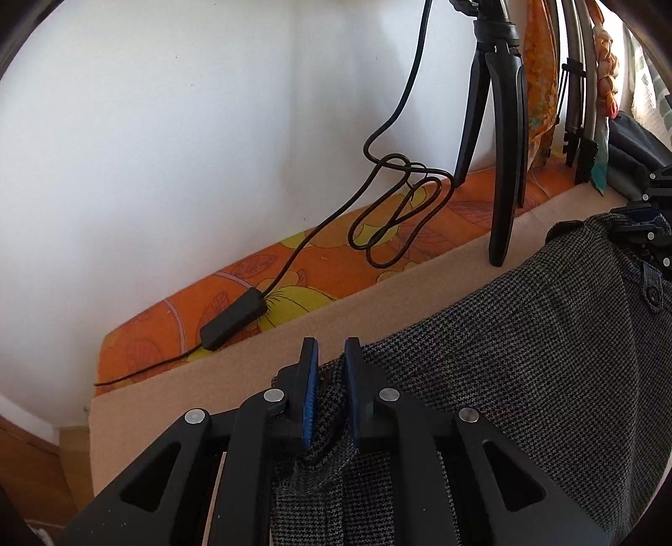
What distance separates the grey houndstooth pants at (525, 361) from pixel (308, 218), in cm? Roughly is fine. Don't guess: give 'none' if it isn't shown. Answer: 21
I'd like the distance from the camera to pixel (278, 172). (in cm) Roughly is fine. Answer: 20
